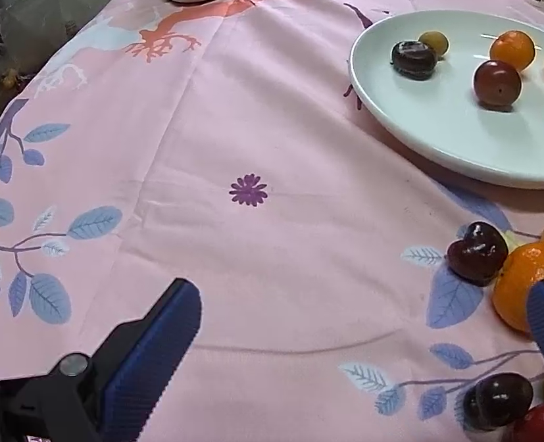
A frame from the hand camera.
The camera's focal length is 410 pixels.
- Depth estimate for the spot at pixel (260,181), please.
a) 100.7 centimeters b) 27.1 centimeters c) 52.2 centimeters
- b
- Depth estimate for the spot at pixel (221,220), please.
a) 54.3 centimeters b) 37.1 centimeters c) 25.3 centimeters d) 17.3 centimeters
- c
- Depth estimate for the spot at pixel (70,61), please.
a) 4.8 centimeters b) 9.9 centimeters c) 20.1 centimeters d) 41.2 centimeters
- d
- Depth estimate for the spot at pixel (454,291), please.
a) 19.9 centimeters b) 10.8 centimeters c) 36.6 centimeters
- a
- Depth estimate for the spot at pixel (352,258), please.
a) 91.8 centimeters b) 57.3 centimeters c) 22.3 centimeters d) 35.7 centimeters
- c
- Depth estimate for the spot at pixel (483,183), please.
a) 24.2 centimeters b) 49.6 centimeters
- a
